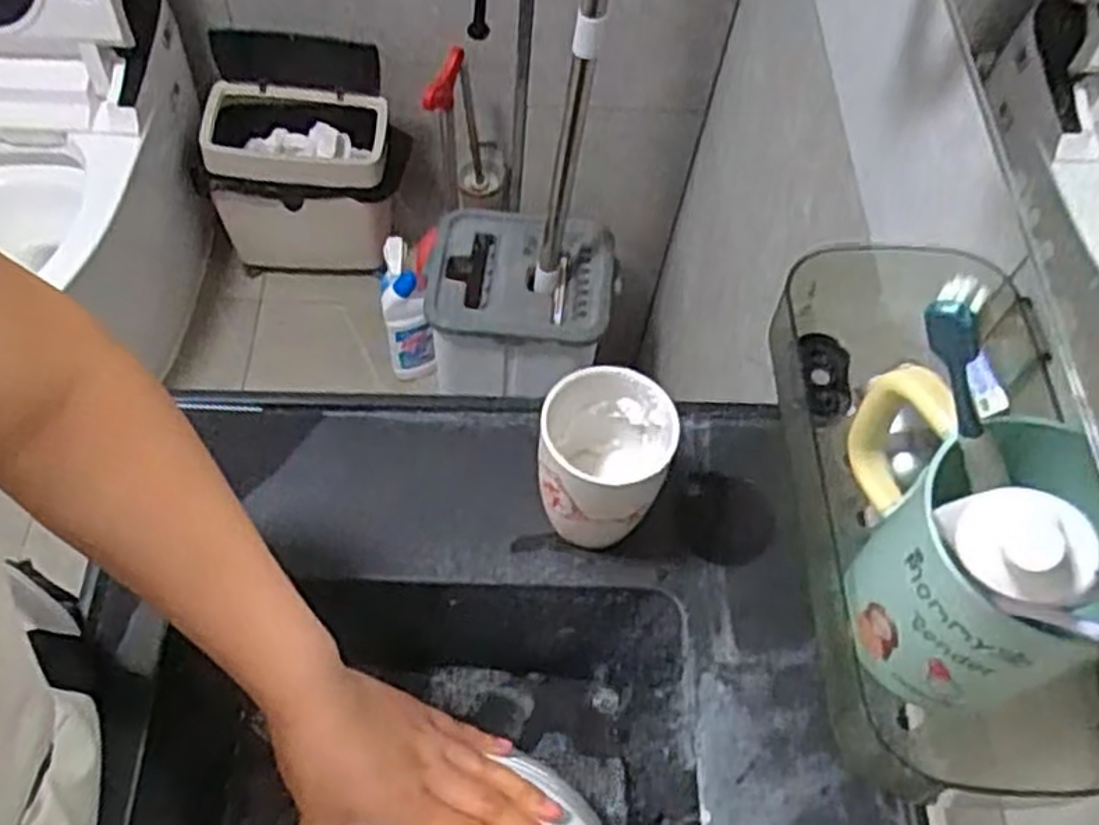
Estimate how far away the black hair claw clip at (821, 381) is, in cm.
43.1
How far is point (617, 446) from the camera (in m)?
0.490
